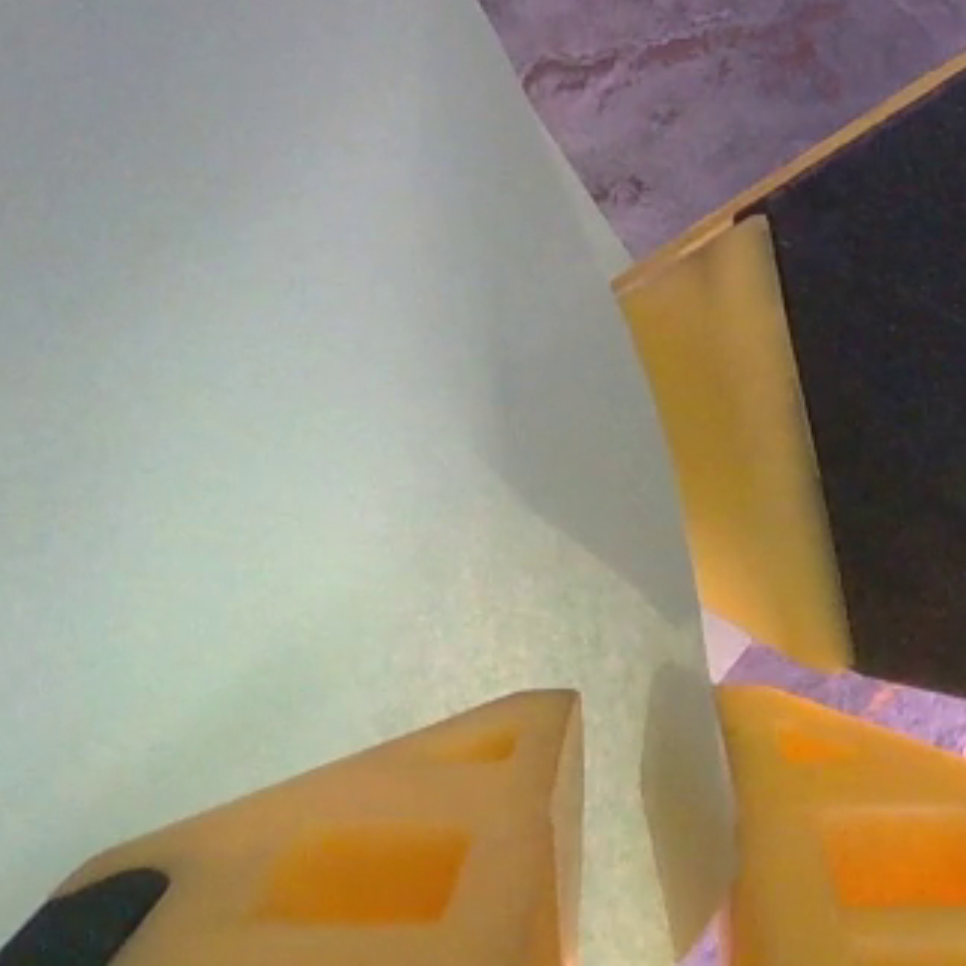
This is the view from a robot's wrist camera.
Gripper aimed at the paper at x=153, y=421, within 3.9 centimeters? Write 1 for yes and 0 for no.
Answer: 0
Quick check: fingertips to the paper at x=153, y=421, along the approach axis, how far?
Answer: 29 millimeters
